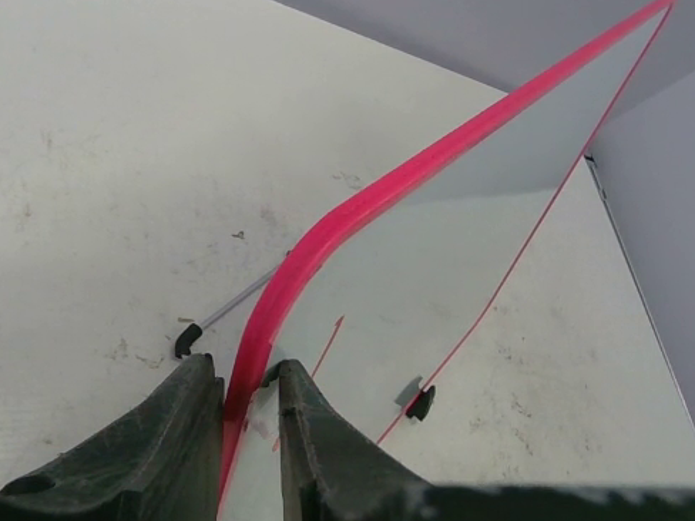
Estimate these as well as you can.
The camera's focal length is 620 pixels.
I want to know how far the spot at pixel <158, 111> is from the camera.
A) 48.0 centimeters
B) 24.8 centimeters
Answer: A) 48.0 centimeters
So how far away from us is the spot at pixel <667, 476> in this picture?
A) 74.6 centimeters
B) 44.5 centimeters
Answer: A) 74.6 centimeters
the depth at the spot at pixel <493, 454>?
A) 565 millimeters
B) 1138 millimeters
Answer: A) 565 millimeters
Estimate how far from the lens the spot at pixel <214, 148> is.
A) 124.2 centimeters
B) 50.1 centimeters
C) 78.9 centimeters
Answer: B) 50.1 centimeters
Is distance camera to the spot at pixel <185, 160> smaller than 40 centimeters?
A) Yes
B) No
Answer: B) No
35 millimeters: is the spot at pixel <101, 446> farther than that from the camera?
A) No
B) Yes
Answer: B) Yes
